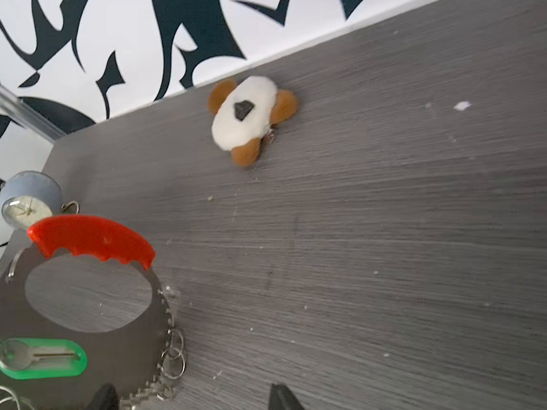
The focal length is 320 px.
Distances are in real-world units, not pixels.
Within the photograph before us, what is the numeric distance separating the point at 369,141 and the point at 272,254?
113mm

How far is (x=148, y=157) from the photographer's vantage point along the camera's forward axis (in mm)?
424

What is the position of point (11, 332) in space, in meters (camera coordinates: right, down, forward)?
(-0.132, 0.061, 0.134)

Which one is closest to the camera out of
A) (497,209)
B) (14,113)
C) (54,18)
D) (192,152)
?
(497,209)

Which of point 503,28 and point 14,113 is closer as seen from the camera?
point 503,28

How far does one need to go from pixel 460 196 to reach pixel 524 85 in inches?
3.14

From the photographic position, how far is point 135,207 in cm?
38.6

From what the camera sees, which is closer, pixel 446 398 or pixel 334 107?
pixel 446 398

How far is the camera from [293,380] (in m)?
0.218

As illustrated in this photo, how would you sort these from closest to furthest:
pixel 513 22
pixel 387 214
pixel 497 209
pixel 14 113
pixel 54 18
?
1. pixel 497 209
2. pixel 387 214
3. pixel 513 22
4. pixel 54 18
5. pixel 14 113

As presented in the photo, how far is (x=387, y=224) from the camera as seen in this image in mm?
242

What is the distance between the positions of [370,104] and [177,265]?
0.220m

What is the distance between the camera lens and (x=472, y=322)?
19.9cm

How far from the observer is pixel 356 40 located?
338 mm

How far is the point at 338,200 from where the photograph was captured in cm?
26.7

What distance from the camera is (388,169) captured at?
0.261 meters

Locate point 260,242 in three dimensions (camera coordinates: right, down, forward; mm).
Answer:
(-14, 30, 279)

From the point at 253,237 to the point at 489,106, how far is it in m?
0.180

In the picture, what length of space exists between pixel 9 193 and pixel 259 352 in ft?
1.345

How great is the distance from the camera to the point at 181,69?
468 millimetres

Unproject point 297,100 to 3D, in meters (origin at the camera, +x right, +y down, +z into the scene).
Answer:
(0.019, -0.097, 0.336)

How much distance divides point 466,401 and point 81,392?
0.201m

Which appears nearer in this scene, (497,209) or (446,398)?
(446,398)
